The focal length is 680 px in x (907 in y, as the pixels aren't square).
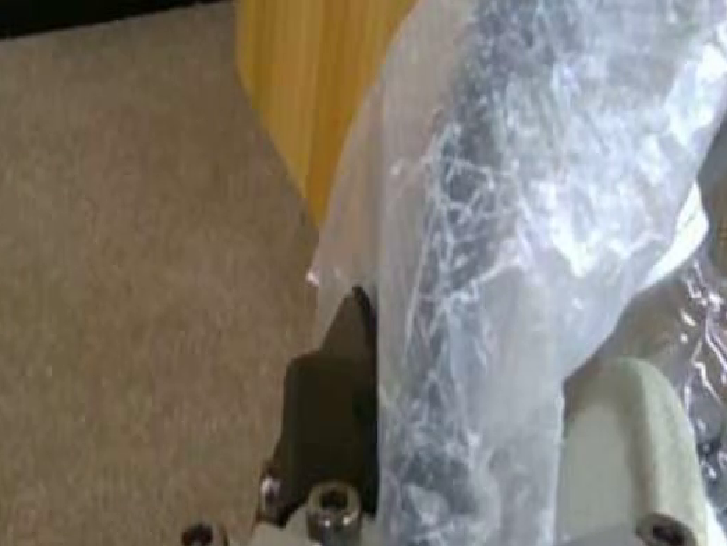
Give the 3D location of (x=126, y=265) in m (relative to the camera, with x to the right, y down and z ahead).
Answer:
(-0.191, -0.005, 0.543)

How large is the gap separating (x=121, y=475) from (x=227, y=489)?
0.228ft

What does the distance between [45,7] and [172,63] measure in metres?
0.135

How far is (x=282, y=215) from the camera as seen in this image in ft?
1.994

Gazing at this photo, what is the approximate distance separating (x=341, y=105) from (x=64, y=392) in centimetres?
25.6

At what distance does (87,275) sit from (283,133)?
0.206 meters

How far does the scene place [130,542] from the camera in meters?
0.406

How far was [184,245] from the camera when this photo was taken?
566mm

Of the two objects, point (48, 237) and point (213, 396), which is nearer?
point (213, 396)

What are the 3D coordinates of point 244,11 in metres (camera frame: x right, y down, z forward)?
(-0.118, -0.192, 0.686)

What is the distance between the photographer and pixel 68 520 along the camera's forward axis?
408 mm

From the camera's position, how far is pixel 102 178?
600mm

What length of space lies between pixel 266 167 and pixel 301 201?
47 millimetres

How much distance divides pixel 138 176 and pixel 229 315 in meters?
0.155

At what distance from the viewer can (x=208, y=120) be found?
67.3cm

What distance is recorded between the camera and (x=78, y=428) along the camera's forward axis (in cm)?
44.7

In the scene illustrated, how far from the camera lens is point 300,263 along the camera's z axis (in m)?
0.572

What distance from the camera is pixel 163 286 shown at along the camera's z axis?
0.537 meters

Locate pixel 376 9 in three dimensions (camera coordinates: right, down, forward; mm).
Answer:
(8, -129, 461)
